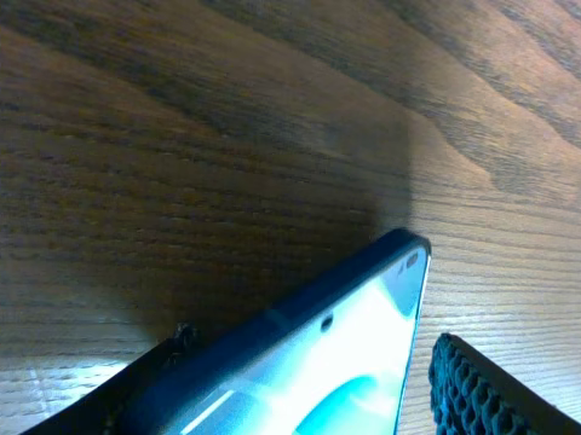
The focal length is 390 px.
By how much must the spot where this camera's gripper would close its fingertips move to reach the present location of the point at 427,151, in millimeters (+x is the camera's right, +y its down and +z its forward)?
(30, -51, 4)

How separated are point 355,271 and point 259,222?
2.4 cm

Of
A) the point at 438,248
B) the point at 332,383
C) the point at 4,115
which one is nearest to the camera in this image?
the point at 4,115

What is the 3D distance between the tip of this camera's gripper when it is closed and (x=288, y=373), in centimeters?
1.8

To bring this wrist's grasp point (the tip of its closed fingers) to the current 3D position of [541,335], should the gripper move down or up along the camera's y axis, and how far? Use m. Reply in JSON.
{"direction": "down", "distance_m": 0.019}

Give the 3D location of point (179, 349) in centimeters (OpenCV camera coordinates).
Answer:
(-2.5, 3.0, 9.1)

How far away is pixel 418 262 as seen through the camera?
0.312ft

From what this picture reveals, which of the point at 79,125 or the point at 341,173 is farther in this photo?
the point at 341,173

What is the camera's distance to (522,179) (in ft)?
0.38

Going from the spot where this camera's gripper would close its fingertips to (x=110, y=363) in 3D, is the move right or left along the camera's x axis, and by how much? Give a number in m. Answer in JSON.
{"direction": "left", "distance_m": 0.046}

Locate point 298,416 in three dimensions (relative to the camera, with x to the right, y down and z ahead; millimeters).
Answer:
(2, 43, 84)

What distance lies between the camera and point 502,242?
0.13 m

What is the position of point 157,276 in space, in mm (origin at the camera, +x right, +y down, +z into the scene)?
(-28, 13, 87)

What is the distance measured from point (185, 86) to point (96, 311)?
5.1 centimetres

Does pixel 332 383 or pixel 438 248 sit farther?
pixel 438 248

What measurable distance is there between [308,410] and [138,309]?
0.04m

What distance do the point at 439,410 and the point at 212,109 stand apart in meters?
0.08

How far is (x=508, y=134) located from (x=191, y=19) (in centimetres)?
8.8

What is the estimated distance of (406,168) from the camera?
0.10 metres

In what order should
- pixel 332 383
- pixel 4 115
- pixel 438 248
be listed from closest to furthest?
1. pixel 4 115
2. pixel 332 383
3. pixel 438 248

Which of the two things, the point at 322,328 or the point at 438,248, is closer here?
the point at 322,328

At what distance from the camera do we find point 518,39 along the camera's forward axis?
0.09m

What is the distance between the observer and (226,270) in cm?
9.2

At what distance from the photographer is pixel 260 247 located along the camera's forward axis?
0.305ft

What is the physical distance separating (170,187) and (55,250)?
24 millimetres

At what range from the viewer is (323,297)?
3.24 inches

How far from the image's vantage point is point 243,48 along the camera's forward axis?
0.239 feet
